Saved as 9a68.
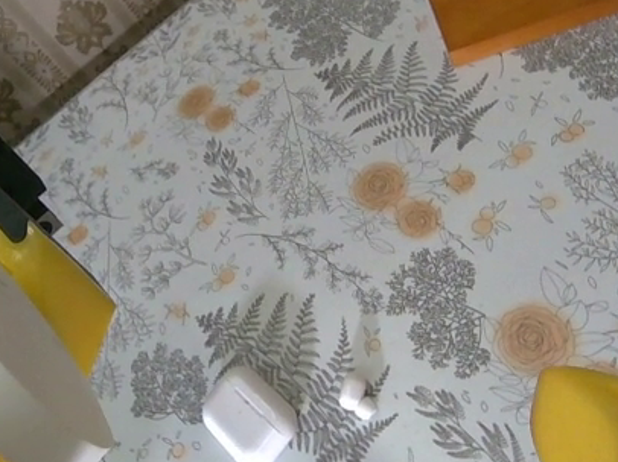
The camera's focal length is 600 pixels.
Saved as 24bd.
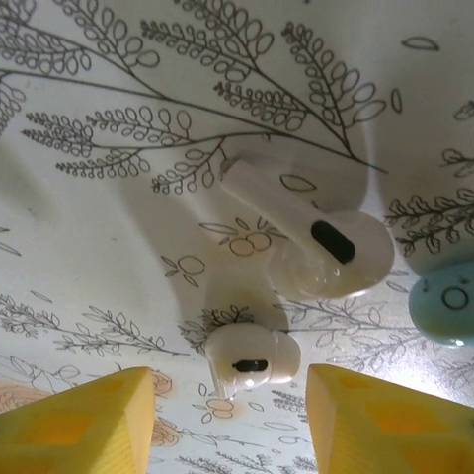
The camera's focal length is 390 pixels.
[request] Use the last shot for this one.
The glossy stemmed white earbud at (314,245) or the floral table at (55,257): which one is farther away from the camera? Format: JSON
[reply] {"result": "floral table"}
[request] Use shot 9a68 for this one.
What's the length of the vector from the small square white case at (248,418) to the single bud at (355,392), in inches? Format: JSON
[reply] {"result_in": 2.6}
